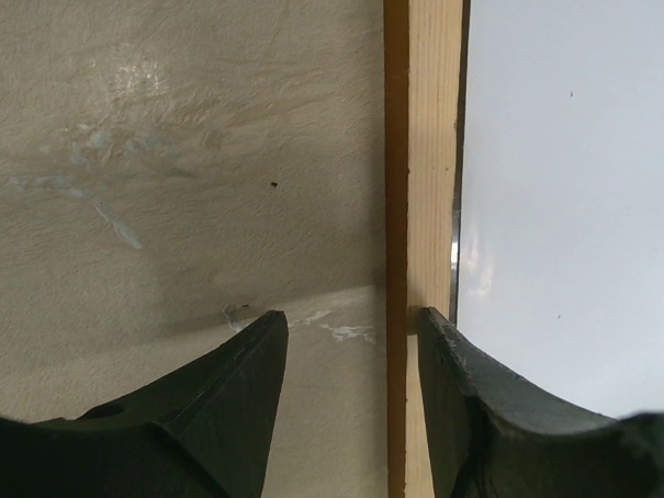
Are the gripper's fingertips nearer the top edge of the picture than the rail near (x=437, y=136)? No.
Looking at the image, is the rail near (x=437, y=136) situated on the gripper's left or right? It's right for the rail near (x=437, y=136).
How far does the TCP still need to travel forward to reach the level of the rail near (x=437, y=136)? Still 1.1 in.
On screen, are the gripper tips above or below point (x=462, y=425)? The gripper tips appear above point (x=462, y=425) in the photo.
